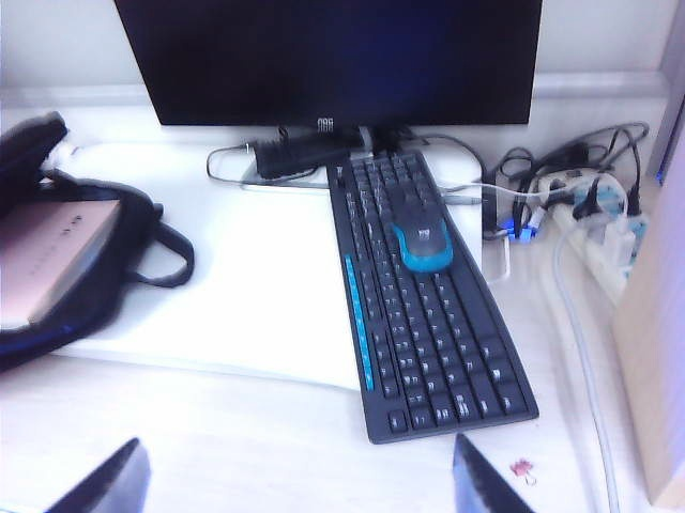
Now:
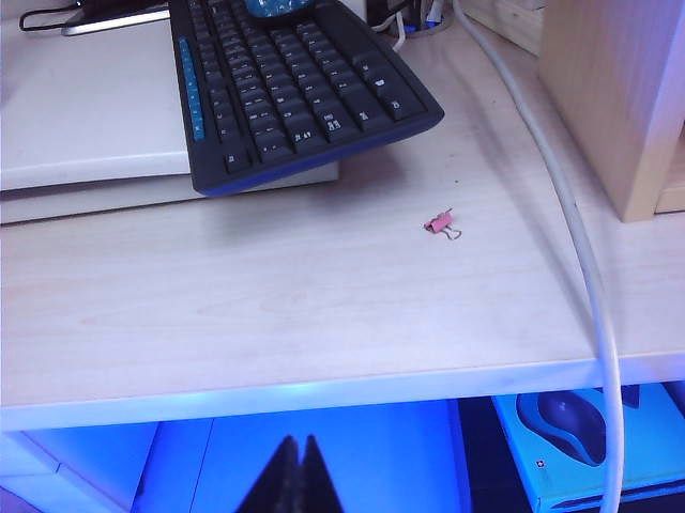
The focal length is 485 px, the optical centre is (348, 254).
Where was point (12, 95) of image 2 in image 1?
[213, 260]
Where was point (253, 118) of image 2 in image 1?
[406, 379]
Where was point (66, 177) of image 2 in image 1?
[266, 369]
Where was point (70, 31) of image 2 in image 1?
[247, 187]
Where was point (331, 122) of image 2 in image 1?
[461, 404]
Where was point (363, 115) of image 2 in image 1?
[483, 404]
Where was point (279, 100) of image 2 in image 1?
[425, 369]
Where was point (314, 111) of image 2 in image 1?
[450, 389]
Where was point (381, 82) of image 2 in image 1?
[497, 373]
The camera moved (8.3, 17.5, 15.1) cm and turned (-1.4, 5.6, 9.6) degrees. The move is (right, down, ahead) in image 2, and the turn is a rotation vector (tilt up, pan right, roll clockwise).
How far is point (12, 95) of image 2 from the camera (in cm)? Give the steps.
Same point in image 1: (213, 260)
Lens distortion: small
Corrected for the turn = (213, 260) rotated by (1.4, -5.6, -9.6) degrees = (163, 275)
Disparity in y = 275 − 95 = 180 px
Pixels from centre = 275 − 254 = 21 px
Depth = (focal length × move down − pixels from centre × move ahead) ÷ disparity = (485 × 17.5 − 21 × 15.1) ÷ 180 = (8487.5 − 317.1) ÷ 180 = 8170.4 ÷ 180 = 45.4 cm
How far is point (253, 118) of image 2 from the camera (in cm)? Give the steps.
Same point in image 1: (406, 379)
Lens distortion: small
Corrected for the turn = (406, 379) rotated by (1.4, -5.6, -9.6) degrees = (377, 358)
Disparity in y = 358 − 118 = 240 px
Pixels from centre = 358 − 254 = 104 px
Depth = (focal length × move down − pixels from centre × move ahead) ÷ disparity = (485 × 17.5 − 104 × 15.1) ÷ 240 = (8487.5 − 1570.4) ÷ 240 = 6917.1 ÷ 240 = 28.8 cm
